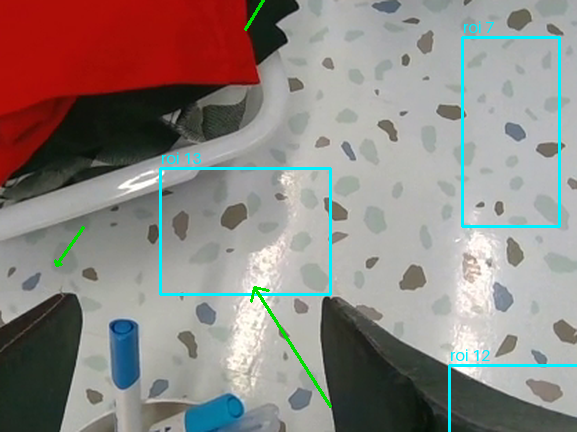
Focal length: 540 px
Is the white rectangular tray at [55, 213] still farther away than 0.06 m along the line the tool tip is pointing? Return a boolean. true
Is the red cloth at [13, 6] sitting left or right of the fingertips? left
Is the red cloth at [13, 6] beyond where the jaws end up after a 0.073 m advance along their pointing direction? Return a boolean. true
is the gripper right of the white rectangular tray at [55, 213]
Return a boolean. true
